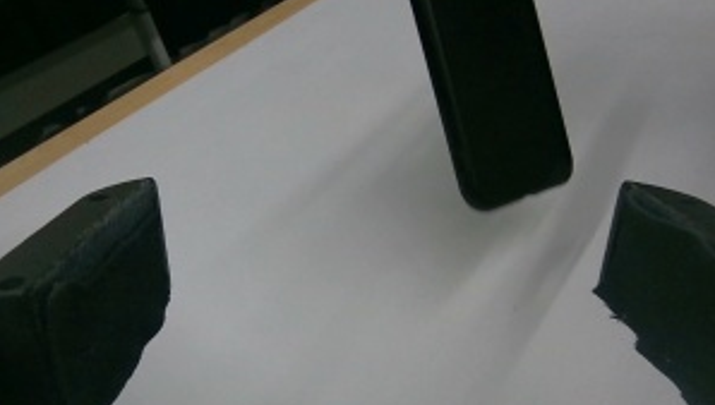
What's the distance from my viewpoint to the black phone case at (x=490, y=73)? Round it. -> 0.23 m
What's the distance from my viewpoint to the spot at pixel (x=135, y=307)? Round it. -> 0.08 m
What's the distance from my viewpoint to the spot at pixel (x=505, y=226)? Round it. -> 0.28 m
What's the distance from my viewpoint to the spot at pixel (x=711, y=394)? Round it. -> 0.07 m
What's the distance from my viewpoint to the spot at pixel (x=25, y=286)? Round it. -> 0.06 m
